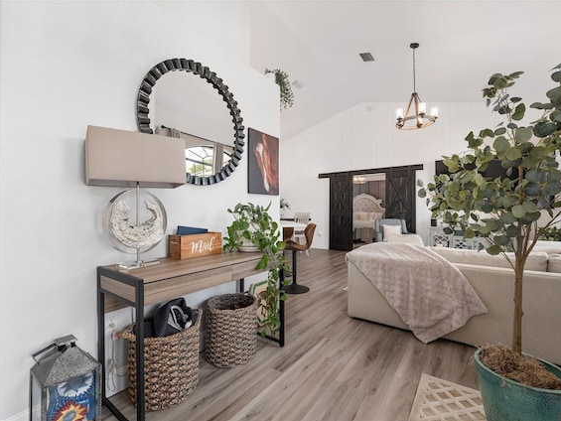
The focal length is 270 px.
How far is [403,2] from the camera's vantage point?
3.09 meters

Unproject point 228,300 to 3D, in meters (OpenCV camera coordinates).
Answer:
(-0.43, 0.76, 2.31)

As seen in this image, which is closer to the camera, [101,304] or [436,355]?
[101,304]

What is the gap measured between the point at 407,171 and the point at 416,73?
2.35 metres

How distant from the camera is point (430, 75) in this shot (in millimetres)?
4982

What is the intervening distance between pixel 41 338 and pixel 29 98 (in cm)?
123

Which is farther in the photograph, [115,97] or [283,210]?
[283,210]

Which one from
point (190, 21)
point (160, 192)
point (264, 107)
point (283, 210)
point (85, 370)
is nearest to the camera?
point (85, 370)

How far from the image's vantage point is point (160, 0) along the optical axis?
2.23 m

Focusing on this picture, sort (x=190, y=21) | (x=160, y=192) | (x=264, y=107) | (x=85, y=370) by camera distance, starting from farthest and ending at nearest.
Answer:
(x=264, y=107) → (x=190, y=21) → (x=160, y=192) → (x=85, y=370)

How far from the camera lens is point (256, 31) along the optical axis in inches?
155

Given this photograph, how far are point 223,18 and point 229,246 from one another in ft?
7.48

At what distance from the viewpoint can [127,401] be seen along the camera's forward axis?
5.45 feet

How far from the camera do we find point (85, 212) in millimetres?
1599

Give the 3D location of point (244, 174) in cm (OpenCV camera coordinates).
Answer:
(-35, -35, 268)

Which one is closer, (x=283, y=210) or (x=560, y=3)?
(x=560, y=3)

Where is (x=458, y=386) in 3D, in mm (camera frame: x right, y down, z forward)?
(1148, 1137, 1747)

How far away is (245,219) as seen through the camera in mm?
2168

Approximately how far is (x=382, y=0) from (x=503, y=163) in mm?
2918

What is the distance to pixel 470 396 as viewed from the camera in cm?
165

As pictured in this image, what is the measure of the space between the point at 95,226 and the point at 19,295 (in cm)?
46

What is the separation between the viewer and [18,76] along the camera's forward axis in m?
1.37

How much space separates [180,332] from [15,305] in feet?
2.66
